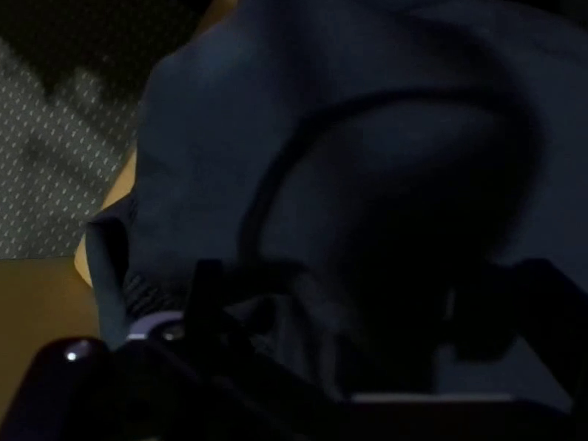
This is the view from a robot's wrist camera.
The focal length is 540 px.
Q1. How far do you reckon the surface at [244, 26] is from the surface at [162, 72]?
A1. The distance is about 47 mm.

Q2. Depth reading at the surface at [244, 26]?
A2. 245 mm, roughly.

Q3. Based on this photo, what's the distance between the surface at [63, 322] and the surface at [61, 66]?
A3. It comes to 841 mm.

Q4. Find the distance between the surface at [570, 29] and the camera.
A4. Roughly 224 mm.

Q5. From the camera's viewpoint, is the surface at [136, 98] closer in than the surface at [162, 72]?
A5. No.

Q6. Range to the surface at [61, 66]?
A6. Roughly 1145 mm from the viewpoint.

